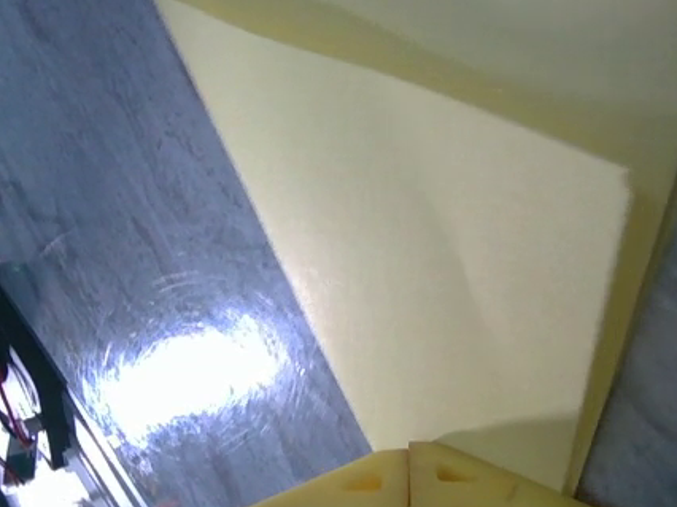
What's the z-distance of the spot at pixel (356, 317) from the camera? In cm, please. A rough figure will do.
~10 centimetres.
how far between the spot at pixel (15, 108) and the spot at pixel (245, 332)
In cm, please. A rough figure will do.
~15 centimetres.
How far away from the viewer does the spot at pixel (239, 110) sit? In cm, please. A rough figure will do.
~11 centimetres.
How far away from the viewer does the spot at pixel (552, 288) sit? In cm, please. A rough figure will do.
~7 centimetres.
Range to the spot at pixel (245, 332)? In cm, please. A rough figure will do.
~14 centimetres.
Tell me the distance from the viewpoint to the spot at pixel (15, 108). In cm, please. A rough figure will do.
~23 centimetres.
